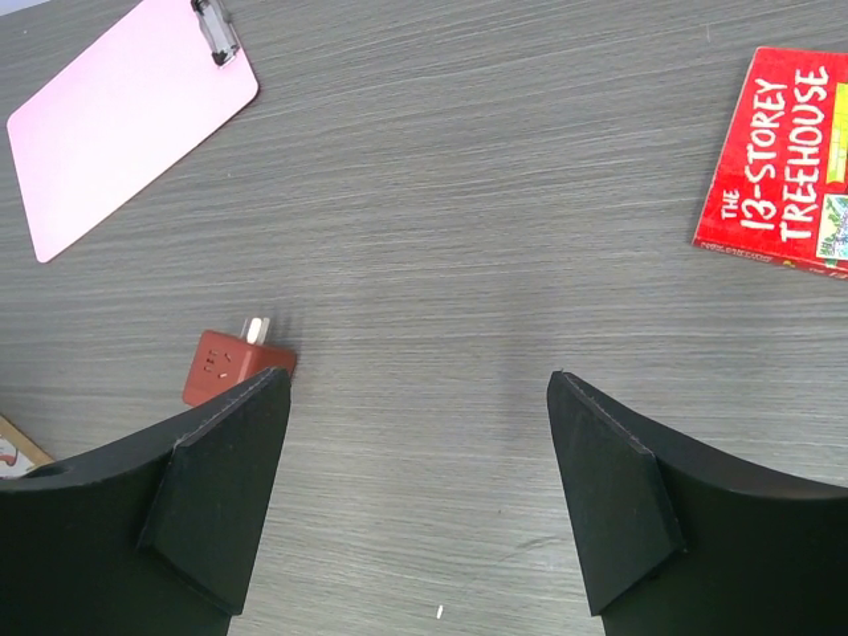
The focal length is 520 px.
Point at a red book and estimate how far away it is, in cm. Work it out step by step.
Position in the image: (782, 159)
Endpoints: (769, 260), (815, 52)
Span in the image = √((815 - 769)² + (260 - 52)²) = 213 px
Real span ≈ 13.3 cm
Distance = focal length · real span / span in the image = 520 · 13.3 / 213 = 32.5 cm
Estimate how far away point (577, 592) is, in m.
0.323
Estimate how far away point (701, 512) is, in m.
0.066
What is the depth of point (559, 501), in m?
0.336
